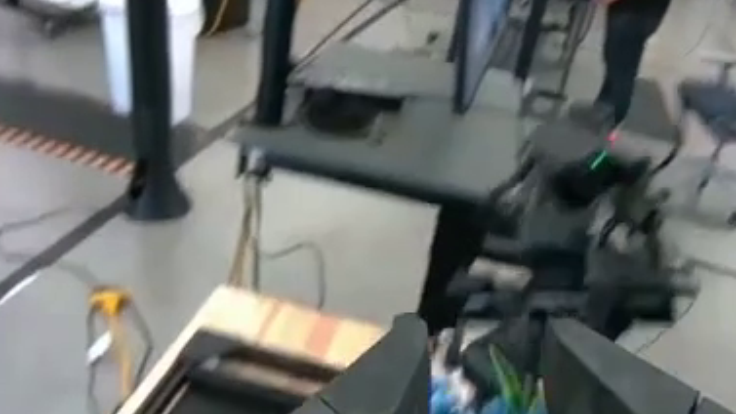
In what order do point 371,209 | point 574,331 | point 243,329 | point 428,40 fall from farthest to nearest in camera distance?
point 428,40, point 371,209, point 243,329, point 574,331

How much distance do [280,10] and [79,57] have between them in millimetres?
3226

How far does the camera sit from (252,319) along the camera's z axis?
2.841ft

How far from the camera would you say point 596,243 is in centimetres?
48.7

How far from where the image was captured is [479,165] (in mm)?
1044

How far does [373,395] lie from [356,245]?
254.1 cm

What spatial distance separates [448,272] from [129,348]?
126.3cm

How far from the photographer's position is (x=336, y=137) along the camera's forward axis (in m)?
1.068

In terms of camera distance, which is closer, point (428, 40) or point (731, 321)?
point (731, 321)

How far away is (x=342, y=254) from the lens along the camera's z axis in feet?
8.348

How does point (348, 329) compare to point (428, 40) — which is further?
point (428, 40)

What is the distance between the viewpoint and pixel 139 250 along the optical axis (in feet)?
7.789

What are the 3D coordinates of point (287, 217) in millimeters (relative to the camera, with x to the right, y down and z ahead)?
(-330, 48, 2723)

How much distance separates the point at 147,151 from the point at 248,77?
1585mm

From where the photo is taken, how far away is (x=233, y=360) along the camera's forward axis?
792 mm

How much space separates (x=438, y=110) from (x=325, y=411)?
1.175 m

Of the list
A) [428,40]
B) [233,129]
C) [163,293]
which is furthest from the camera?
[428,40]

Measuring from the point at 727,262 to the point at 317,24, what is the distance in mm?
3215

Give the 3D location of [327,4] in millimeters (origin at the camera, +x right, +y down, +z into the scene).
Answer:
(-313, -1618, 5199)

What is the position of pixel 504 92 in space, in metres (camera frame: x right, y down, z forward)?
(0.300, -0.248, 1.366)

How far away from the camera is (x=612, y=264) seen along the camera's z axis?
479 mm

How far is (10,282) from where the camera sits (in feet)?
7.108

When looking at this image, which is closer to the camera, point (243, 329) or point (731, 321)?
point (243, 329)
